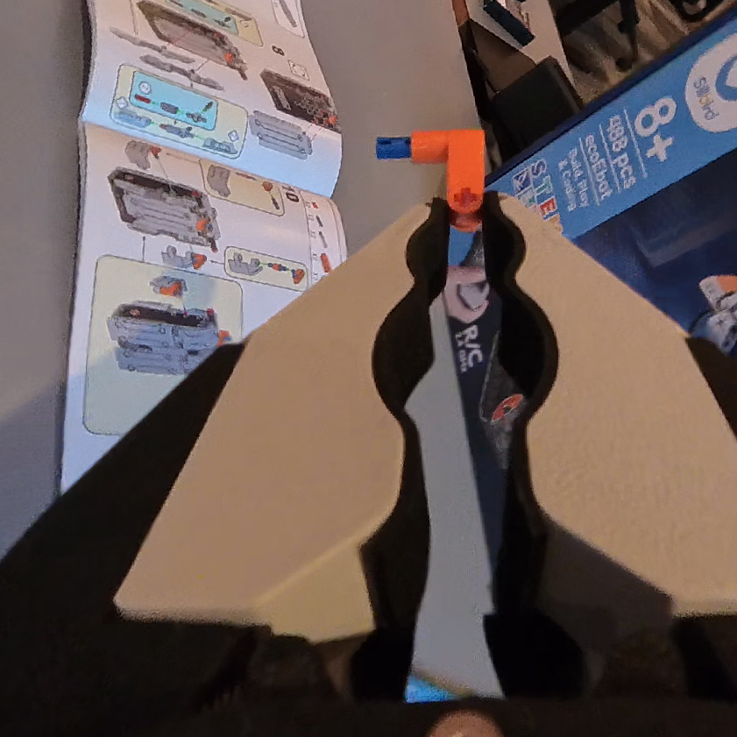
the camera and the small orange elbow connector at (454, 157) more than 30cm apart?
no
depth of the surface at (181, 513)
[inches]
approximately 3.1in
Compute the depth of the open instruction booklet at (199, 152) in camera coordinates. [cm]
approximately 32.0cm
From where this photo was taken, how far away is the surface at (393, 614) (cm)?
approximately 8.5cm
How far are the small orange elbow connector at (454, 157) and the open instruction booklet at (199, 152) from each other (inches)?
approximately 8.1in
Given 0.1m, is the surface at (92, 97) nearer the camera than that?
no
